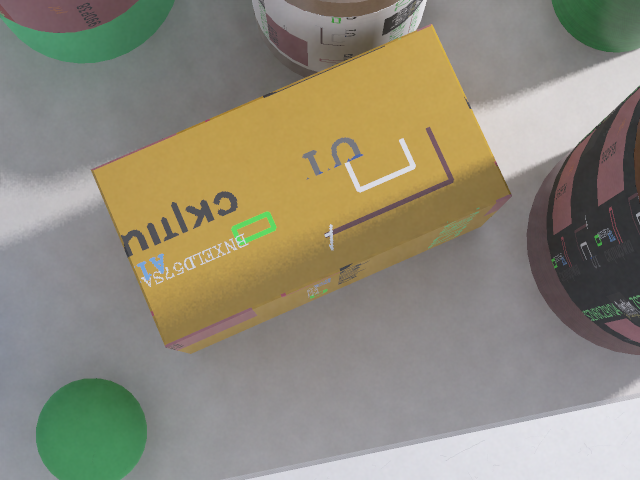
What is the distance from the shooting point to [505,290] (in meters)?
0.45

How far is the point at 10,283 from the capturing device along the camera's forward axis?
1.466 feet

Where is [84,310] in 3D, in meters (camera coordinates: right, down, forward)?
(-0.091, 0.027, 0.445)

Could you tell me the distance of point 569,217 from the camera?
372 mm

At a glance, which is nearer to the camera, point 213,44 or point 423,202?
point 423,202

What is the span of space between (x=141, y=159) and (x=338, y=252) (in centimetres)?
7.1

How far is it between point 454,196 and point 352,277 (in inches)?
2.40

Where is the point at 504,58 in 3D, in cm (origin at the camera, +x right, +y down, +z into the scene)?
(7.3, -7.2, 45.8)

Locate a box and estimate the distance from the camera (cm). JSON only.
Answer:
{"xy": [302, 191], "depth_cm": 37.6}

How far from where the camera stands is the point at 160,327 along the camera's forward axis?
370mm

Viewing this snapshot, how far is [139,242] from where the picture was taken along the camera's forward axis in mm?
374

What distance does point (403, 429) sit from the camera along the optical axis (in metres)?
0.44

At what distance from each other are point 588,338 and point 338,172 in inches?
5.08

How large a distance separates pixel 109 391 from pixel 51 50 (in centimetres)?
13.4

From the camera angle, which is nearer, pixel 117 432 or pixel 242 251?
pixel 242 251

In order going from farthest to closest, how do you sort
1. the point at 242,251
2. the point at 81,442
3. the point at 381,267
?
the point at 381,267
the point at 81,442
the point at 242,251

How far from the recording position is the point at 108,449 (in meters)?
0.40

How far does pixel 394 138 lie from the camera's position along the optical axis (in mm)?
378
